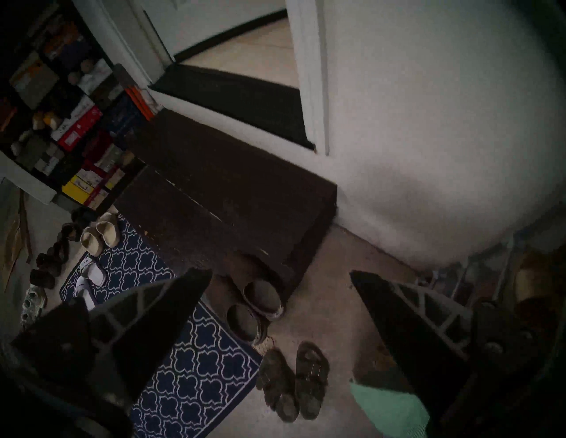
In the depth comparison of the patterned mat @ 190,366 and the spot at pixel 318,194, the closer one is the spot at pixel 318,194.
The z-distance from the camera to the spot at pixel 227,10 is 0.742 m.
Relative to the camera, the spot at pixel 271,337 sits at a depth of 0.776 m.
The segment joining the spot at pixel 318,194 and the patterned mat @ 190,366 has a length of 0.859 m.
